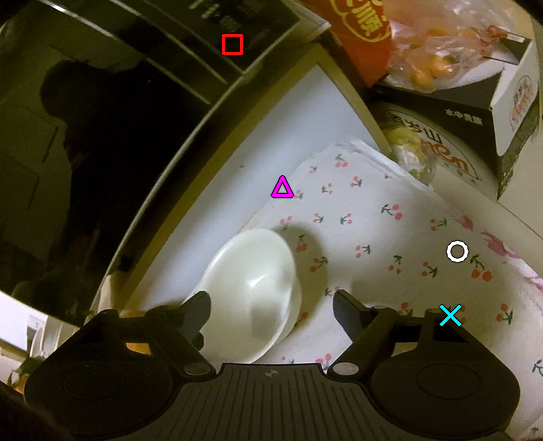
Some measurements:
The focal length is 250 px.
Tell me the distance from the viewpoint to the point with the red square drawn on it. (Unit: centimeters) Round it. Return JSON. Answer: {"estimate_cm": 16}
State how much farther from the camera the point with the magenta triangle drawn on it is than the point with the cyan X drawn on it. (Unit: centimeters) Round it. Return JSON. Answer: {"estimate_cm": 17}
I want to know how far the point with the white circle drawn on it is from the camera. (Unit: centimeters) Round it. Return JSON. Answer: {"estimate_cm": 13}
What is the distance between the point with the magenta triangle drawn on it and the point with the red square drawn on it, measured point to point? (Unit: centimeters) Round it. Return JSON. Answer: {"estimate_cm": 17}
